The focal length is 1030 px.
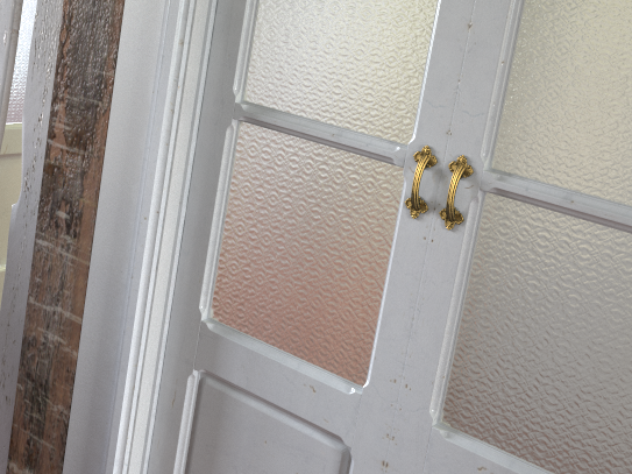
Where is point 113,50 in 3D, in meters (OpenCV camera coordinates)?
(-0.40, -0.37, 2.00)

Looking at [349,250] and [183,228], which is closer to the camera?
[349,250]

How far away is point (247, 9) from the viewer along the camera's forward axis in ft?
6.10

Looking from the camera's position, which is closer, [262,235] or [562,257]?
[562,257]

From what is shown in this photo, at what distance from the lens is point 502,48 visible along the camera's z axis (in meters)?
1.59

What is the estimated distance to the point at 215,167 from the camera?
1940 millimetres

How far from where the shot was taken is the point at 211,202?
6.42ft

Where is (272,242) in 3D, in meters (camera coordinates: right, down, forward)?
(-0.08, 0.01, 1.90)

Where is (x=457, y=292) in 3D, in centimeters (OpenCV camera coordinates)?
(23, 9, 169)

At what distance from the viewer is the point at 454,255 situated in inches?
66.1

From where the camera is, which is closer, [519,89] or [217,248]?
[519,89]

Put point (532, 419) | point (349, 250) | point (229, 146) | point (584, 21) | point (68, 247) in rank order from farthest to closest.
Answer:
point (68, 247) → point (229, 146) → point (349, 250) → point (532, 419) → point (584, 21)

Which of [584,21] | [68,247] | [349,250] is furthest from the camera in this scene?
[68,247]

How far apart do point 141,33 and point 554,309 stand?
919 millimetres

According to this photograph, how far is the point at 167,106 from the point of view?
1905mm

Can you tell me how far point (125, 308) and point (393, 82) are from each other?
0.73m

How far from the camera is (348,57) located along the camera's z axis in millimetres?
1761

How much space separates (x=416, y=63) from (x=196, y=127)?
1.57 ft

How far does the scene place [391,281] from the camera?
1.75 meters

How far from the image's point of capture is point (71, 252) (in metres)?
2.14

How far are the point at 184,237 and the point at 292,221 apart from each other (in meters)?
0.25

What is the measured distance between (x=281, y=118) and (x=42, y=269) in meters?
0.69

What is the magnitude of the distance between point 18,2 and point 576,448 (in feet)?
4.81
